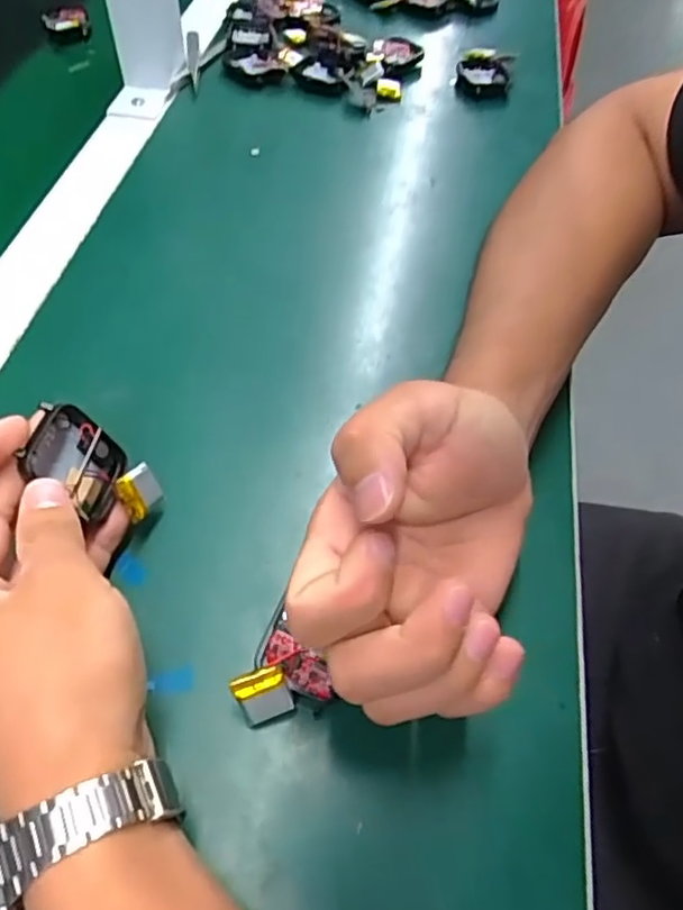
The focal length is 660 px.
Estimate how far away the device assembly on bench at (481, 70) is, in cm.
54.9
